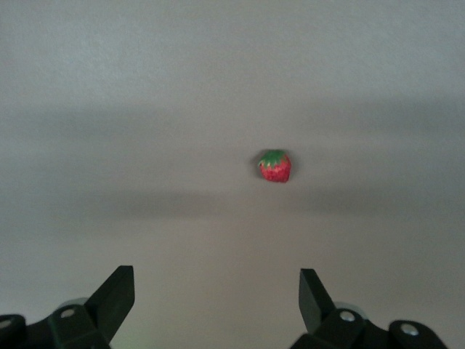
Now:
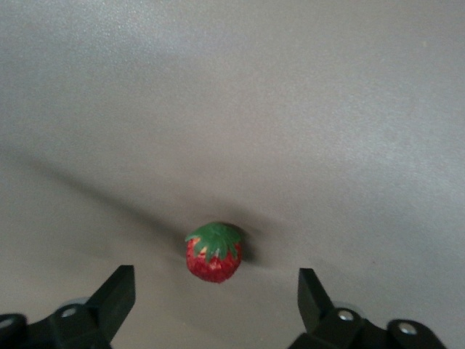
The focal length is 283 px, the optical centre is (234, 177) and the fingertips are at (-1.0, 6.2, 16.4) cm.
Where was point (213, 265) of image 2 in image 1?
[276, 169]
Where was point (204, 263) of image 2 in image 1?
[271, 170]
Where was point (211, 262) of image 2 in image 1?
[275, 168]
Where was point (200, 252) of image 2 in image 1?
[267, 166]
